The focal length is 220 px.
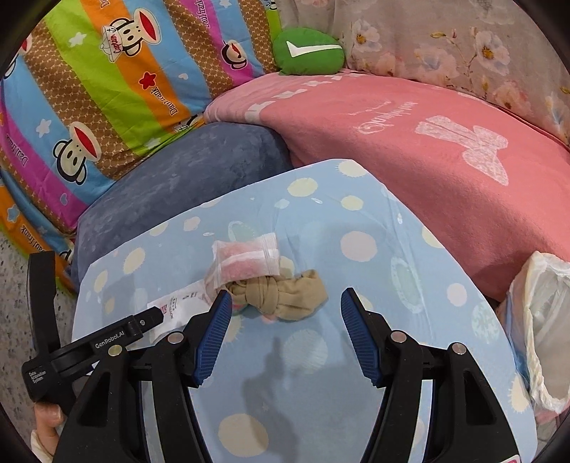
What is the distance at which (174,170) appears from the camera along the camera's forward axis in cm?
57.1

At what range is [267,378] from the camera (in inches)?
7.42

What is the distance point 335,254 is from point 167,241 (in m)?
0.281

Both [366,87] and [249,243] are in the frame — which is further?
[366,87]

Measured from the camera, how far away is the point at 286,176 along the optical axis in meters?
0.395

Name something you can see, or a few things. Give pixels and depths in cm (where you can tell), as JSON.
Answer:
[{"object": "plastic bag", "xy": [245, 264], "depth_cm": 18.8}, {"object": "stocking", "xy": [285, 294], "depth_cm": 20.2}, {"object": "grey cushion", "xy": [177, 185], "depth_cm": 50.6}, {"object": "paper packet", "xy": [177, 310], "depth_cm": 23.8}, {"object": "white-lined trash bin", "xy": [542, 331]}]

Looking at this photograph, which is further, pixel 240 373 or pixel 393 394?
pixel 240 373

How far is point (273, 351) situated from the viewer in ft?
0.677

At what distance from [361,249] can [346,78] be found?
2.660 ft

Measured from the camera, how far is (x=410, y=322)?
19.3 cm

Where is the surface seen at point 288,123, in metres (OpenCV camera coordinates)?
(0.005, -0.303, 0.519)

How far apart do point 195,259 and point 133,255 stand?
163 millimetres

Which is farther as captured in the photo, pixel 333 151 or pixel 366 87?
pixel 366 87

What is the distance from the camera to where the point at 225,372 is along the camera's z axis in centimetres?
19.8

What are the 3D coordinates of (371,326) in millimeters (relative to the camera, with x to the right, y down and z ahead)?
(37, 38, 86)

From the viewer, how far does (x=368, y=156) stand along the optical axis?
388mm

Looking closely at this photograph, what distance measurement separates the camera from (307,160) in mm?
565

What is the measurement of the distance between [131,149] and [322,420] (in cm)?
93.0
